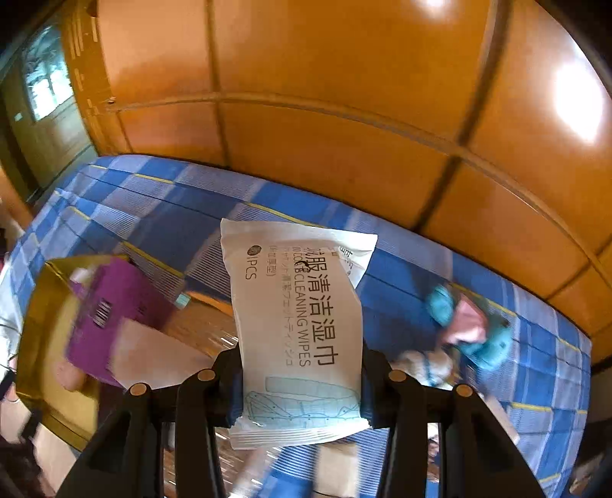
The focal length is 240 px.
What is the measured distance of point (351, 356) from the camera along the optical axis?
87mm

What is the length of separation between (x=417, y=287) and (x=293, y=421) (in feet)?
0.923

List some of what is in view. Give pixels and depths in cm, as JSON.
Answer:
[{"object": "blue plush toy", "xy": [471, 326], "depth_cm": 23.7}]

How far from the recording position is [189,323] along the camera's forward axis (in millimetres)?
162

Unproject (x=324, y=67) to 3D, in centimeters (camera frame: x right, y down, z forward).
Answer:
(3.1, -25.7, 22.0)

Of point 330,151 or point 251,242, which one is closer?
point 251,242

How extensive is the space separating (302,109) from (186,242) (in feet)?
0.860

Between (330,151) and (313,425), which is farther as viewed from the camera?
(330,151)

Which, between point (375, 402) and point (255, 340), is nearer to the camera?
point (375, 402)

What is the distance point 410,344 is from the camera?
0.261m

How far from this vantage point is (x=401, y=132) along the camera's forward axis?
25.7 cm

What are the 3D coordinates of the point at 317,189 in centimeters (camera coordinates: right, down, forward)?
(3.0, -13.8, 40.1)

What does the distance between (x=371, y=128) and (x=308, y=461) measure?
0.410m

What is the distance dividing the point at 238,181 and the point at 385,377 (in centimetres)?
40.7

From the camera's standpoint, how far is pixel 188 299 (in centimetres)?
17.8

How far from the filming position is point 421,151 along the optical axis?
0.265 meters

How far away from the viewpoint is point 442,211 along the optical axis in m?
0.322

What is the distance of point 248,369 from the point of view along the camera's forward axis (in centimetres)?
8.7
